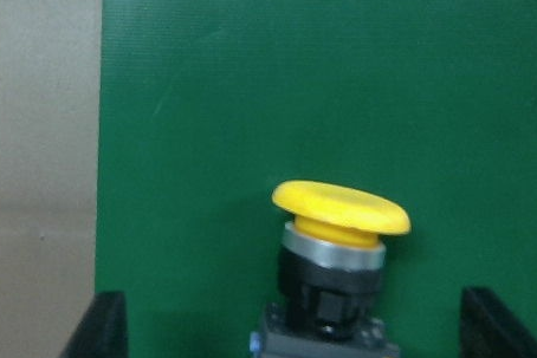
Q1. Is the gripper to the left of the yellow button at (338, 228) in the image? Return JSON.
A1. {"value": true}

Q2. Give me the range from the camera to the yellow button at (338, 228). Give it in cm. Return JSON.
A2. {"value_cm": 14.7}

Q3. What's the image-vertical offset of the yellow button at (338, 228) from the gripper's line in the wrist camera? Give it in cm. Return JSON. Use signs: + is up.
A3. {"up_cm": 2.6}

